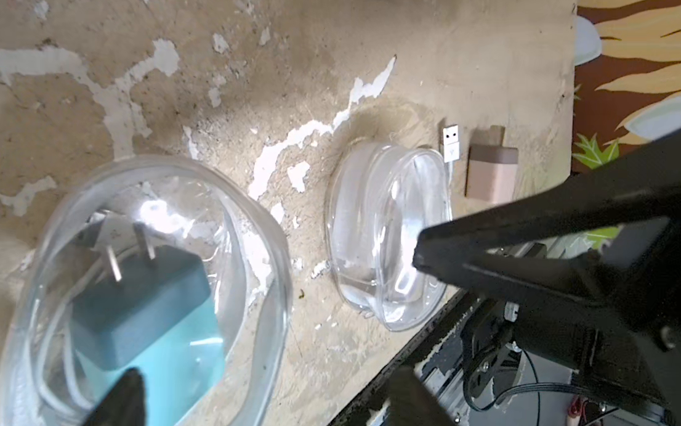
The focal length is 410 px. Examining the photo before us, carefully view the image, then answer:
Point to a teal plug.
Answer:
(140, 307)

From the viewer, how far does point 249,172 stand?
0.635 ft

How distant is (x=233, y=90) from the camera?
0.583 ft

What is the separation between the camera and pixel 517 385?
0.53 metres

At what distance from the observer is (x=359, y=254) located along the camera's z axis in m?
0.23

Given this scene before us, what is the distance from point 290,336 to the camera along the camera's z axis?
0.779 ft

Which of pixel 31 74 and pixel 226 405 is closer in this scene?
pixel 31 74

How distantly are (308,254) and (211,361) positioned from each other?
0.10 meters

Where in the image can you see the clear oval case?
(266,301)

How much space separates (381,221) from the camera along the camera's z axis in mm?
228

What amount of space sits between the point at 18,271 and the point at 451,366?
0.36 metres

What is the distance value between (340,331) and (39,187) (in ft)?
0.64

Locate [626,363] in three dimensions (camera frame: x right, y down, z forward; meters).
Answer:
(0.226, 0.111, 0.400)

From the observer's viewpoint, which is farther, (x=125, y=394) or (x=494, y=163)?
(x=494, y=163)

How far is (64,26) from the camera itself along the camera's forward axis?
0.393 feet

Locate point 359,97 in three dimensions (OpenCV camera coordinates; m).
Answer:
(0.010, -0.066, 0.249)

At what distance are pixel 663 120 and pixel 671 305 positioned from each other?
1.907ft

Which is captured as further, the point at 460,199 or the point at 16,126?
the point at 460,199

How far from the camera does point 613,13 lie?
1.969ft
